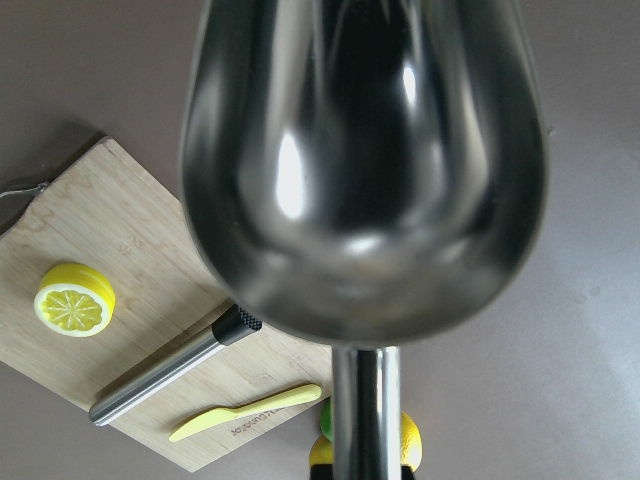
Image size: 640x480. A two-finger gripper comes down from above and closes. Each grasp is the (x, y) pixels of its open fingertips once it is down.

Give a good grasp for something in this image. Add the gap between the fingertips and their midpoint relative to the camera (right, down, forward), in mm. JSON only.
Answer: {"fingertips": [[28, 276], [125, 316]], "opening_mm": 81, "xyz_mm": [-203, 49, 387]}

